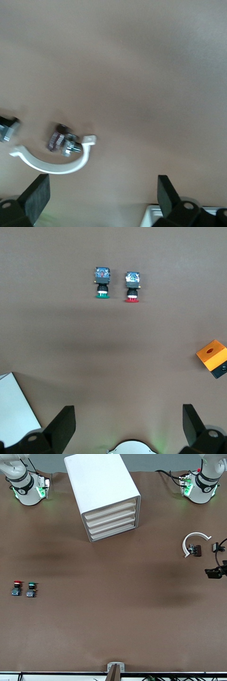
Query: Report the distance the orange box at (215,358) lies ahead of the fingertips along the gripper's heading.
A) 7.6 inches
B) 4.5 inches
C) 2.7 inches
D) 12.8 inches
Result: D
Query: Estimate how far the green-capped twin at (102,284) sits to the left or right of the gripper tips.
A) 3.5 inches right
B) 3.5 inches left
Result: B
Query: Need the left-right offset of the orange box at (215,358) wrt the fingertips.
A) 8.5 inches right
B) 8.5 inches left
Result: A
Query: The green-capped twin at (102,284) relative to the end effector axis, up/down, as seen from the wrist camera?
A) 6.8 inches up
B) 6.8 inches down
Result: A
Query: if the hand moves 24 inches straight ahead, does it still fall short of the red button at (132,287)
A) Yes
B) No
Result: B
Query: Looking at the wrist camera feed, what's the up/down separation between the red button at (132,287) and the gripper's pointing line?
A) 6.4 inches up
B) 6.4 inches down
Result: A
